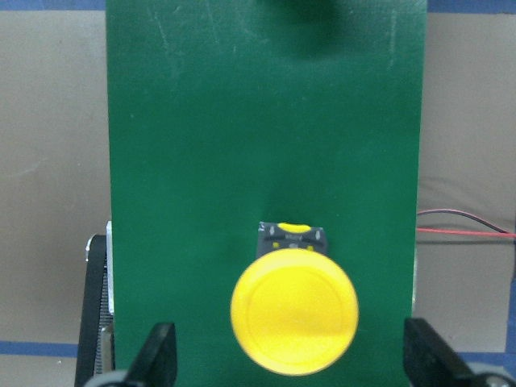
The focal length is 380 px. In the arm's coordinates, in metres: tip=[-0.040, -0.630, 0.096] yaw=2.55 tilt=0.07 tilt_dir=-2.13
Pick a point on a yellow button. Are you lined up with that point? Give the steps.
Yellow button: at (295, 313)
Spot straight below the gripper: (287, 328)
Offset right in the image ~ 0.002 m
Offset up in the image ~ 0.013 m
Image right, in the arm's axes = (cos(yaw), sin(yaw)) = (cos(2.55), sin(2.55)) = (-0.830, 0.558)
Image up, in the arm's axes = (-sin(yaw), cos(yaw)) = (-0.558, -0.830)
Move = offset right * image right + offset up * image up = 0.002 * (-0.830, 0.558) + 0.013 * (-0.558, -0.830) = (-0.009, -0.010) m
New position = tip + move = (-0.040, -0.630) + (-0.009, -0.010) = (-0.049, -0.640) m
Length of the move = sqrt((-0.009)**2 + (-0.010)**2) = 0.013 m
Lined up (within 0.02 m)? 0.013 < 0.02, so yes
